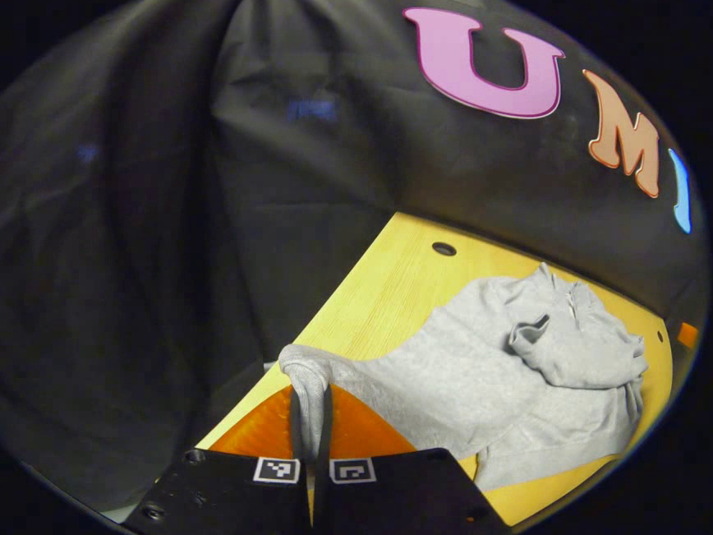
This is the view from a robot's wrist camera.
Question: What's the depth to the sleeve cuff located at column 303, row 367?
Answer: Approximately 5.6 inches

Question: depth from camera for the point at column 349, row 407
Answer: Approximately 4.2 inches

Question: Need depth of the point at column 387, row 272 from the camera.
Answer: Approximately 17.8 inches

